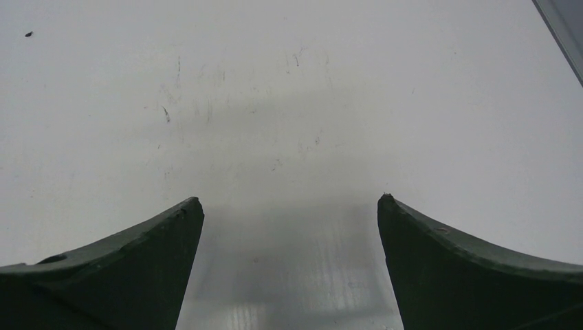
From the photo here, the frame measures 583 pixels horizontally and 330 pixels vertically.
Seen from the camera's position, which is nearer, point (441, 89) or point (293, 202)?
point (293, 202)

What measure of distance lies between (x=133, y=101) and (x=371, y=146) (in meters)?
0.163

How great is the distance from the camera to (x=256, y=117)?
195 mm

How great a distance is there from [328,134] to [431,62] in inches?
3.62

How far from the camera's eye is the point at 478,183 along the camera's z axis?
0.583ft

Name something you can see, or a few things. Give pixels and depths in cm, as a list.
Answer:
- table-edge rail [560,27]: 21.1 cm

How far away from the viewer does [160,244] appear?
0.333 ft

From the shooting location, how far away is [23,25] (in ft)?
0.754

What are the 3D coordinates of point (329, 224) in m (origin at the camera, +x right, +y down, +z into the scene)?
(0.022, 0.033, 0.172)

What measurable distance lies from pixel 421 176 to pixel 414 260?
0.286 ft

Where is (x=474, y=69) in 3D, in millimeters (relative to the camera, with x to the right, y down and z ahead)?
(127, -68, 204)

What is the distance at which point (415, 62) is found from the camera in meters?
0.206

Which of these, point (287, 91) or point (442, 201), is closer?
point (442, 201)

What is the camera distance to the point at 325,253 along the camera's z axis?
167 mm

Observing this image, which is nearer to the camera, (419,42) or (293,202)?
(293,202)

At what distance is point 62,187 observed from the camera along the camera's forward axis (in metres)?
0.184

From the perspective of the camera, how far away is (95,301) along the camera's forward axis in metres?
0.068

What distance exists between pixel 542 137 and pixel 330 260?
156 mm
